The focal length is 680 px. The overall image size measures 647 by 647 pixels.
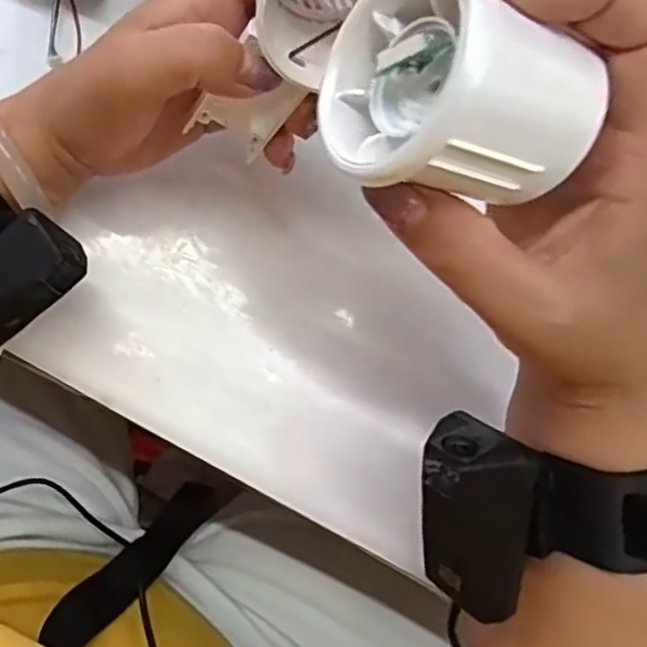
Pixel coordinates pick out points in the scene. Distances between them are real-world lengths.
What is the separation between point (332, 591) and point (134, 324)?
0.251 metres

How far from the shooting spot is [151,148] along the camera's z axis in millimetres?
277

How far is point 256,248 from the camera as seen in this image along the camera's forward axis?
1.187 feet

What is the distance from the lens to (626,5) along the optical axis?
0.170 meters

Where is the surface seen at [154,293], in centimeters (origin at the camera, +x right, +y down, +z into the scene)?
(-8.5, -1.5, 31.4)

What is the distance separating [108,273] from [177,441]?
8.6 centimetres

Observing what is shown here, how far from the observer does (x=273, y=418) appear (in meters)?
0.321

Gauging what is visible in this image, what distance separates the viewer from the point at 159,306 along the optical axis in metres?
0.315

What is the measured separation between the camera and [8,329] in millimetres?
251

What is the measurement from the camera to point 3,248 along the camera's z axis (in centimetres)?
24.2

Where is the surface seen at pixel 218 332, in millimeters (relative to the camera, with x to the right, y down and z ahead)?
(-54, 3, 320)

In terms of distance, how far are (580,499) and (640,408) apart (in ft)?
0.118

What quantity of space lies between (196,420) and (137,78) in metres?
0.163

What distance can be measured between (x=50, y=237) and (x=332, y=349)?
185mm

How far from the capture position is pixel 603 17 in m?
0.172

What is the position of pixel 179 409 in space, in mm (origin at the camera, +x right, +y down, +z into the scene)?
(-72, 39, 314)

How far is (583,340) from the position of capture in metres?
0.207
